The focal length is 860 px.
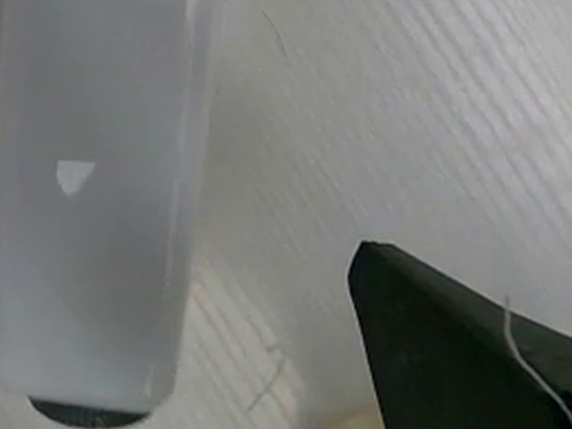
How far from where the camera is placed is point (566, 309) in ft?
0.892

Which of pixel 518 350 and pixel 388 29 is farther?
pixel 388 29

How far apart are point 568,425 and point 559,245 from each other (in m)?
0.188

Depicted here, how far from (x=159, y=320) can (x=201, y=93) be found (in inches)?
2.02

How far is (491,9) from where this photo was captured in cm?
24.8

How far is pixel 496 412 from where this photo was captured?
0.337 ft

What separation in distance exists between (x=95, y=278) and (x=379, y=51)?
110 millimetres

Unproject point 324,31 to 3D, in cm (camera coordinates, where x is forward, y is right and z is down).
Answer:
(24.7, 1.1, -5.2)

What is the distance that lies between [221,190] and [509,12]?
0.095 meters

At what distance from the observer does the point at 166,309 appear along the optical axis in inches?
7.56

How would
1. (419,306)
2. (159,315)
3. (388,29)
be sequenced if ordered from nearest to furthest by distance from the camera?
(419,306), (159,315), (388,29)

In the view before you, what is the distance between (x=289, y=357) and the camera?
10.70 inches

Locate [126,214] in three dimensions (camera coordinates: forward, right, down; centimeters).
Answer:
(18.6, -3.5, 0.0)

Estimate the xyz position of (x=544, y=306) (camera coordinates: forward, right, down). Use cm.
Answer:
(27.1, 7.5, 2.7)

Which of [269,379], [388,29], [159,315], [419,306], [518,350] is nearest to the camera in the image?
[518,350]

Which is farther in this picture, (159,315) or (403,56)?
(403,56)

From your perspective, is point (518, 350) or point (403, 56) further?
point (403, 56)

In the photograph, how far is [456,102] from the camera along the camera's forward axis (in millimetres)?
255

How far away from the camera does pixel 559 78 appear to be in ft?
0.835

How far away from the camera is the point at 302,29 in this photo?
247 millimetres

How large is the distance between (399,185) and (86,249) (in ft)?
0.350

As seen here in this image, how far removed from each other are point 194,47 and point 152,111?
1.6 cm

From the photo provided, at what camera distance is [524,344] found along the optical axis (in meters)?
0.105
